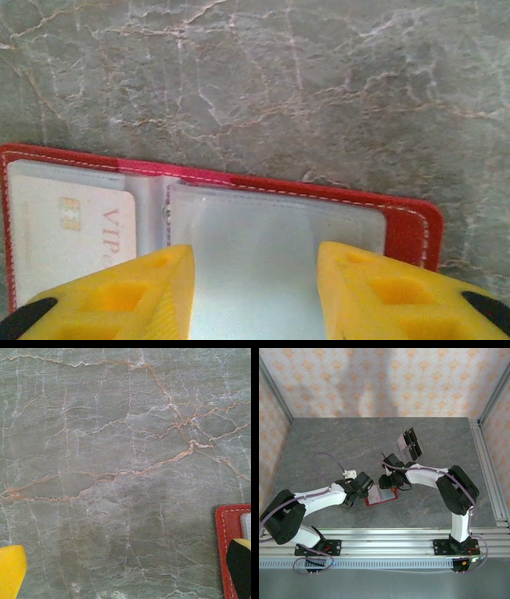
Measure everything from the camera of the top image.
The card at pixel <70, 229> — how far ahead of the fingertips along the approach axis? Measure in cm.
roughly 2.4 cm
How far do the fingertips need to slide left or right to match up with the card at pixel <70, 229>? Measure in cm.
left by 6.7 cm
